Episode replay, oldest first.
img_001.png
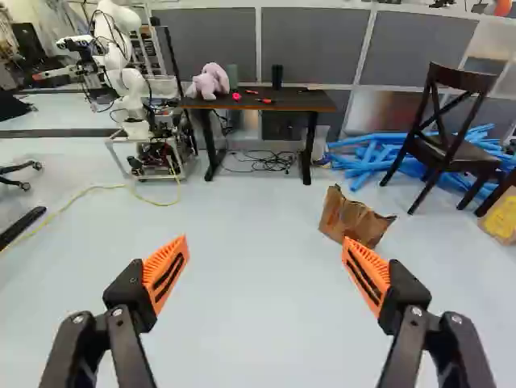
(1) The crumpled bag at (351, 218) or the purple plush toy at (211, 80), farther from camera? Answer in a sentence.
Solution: The purple plush toy is further.
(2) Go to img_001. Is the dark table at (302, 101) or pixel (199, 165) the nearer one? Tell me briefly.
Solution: The dark table at (302, 101), it seems.
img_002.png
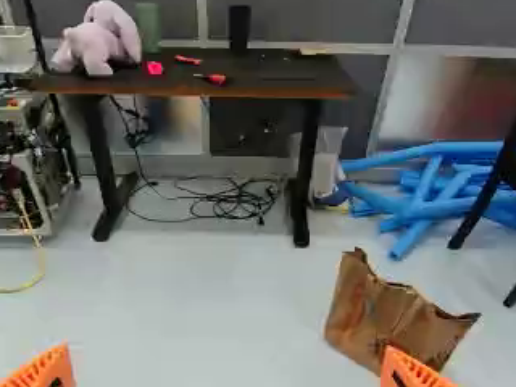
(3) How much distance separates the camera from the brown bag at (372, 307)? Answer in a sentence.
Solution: It's roughly 110 cm from the lens.
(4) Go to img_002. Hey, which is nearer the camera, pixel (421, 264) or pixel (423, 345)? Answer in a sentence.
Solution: Pixel (423, 345) is nearer the lens.
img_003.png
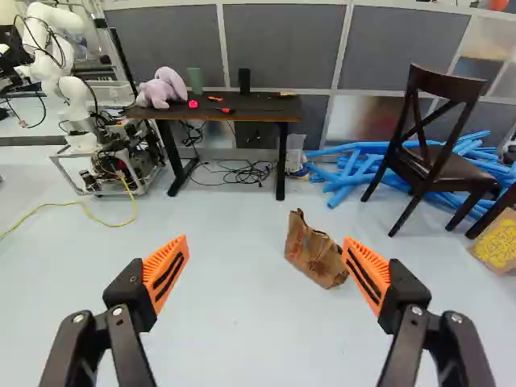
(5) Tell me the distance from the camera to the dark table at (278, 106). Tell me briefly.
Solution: Estimated at 130 cm.
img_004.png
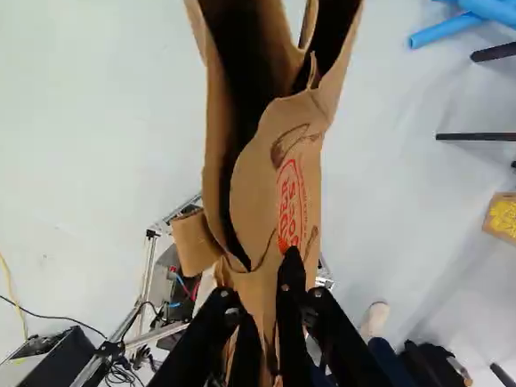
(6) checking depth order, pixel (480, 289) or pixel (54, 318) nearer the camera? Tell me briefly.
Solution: pixel (480, 289)
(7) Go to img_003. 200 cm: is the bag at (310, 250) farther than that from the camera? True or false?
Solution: False.
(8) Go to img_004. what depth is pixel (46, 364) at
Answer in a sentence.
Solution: I'd estimate 121 cm.
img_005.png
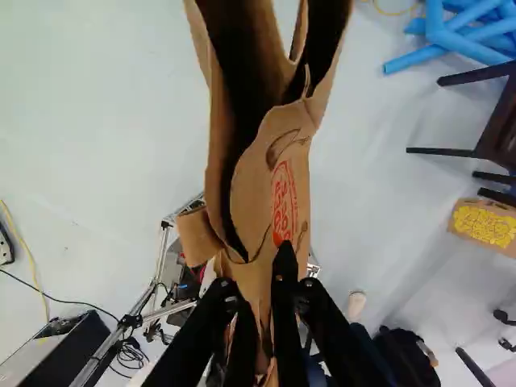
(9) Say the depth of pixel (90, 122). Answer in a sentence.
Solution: It's 107 cm away.
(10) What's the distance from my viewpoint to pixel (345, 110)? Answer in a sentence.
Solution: It's about 101 cm away.
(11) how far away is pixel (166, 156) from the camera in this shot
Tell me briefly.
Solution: Depth: 112 cm.
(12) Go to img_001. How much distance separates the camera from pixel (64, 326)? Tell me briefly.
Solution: Close to 9 cm.
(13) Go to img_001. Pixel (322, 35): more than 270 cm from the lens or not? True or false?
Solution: False.
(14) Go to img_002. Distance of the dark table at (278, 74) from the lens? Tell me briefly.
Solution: About 154 cm.
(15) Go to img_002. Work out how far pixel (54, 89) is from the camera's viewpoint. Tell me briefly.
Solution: 132 cm from the camera.
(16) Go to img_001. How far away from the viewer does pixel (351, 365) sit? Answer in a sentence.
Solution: Pixel (351, 365) sits about 77 cm away.
